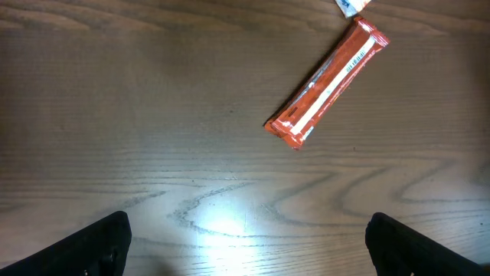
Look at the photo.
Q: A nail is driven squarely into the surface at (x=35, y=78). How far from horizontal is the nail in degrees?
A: 90
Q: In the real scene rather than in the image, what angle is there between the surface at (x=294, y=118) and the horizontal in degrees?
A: 8
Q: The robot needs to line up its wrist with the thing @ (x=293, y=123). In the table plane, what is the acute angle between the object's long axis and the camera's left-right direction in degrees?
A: 50
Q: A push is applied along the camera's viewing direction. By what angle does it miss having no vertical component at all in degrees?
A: 77
